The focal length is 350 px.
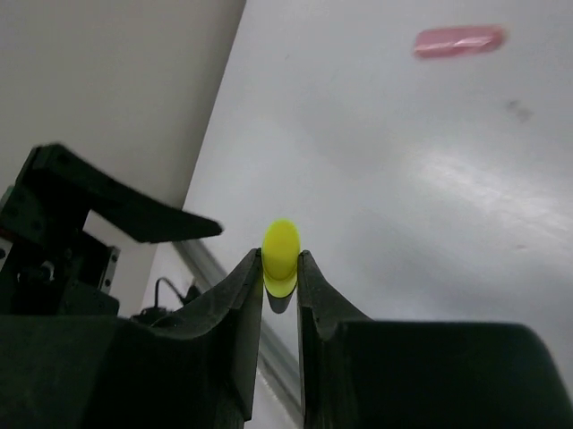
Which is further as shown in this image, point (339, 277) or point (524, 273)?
point (339, 277)

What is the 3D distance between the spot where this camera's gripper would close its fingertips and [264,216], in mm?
415

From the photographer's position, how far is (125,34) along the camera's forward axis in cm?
62.2

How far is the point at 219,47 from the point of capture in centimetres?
72.2

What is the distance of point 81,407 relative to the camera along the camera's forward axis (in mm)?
29

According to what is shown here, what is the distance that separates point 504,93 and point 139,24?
0.609 metres

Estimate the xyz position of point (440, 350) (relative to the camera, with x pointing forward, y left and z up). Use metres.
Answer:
(0.032, -0.014, -0.013)

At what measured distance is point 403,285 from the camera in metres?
0.376

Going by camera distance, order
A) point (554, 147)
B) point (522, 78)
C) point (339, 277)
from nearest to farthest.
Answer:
1. point (554, 147)
2. point (522, 78)
3. point (339, 277)

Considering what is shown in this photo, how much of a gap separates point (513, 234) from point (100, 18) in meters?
0.692

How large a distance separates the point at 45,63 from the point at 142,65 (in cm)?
15.5

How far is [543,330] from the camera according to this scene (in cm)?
28.1

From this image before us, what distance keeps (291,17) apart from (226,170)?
0.930ft

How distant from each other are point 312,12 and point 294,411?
57.4cm

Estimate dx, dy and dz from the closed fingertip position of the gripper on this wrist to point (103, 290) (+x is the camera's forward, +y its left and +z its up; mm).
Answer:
(105, 133, -38)

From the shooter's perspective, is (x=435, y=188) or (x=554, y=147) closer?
(x=554, y=147)

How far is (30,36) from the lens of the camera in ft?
1.818

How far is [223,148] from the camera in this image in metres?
0.674

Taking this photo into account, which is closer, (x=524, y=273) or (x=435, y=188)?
(x=524, y=273)

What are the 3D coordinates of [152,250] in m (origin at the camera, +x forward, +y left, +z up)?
(0.852, 0.345, -0.094)

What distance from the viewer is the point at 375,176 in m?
0.413

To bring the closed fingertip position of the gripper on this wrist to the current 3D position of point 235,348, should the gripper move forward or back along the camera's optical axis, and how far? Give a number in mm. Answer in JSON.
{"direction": "back", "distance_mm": 74}

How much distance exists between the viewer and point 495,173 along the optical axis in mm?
318

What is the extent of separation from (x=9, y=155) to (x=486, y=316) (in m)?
0.756

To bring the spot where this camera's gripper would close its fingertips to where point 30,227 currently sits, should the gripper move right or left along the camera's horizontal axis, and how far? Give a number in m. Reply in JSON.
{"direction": "left", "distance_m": 0.149}

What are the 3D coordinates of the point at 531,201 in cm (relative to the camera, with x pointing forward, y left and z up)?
(29.5, -20.1, 0.9)

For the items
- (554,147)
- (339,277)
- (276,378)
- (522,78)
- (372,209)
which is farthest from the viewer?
(276,378)
